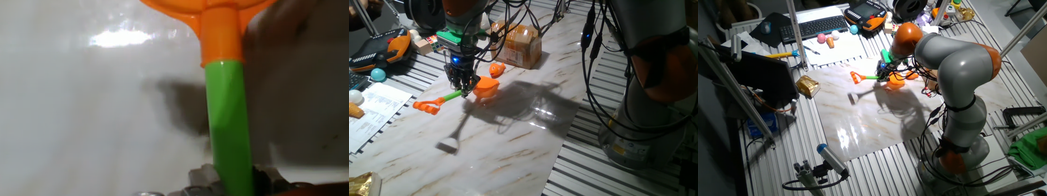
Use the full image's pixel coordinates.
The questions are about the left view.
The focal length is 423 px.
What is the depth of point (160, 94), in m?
0.299
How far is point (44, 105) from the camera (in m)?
0.305
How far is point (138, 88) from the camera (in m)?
0.298
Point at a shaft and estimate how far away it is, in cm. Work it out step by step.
Pixel: (230, 129)
Endpoints: (210, 135), (248, 132)
Apparent size = √((248 − 210)² + (135 − 132)²) = 38 px
True size ≈ 1.6 cm
Depth = focal length × true size ÷ apparent size = 423 × 1.6 ÷ 38 = 17.8 cm
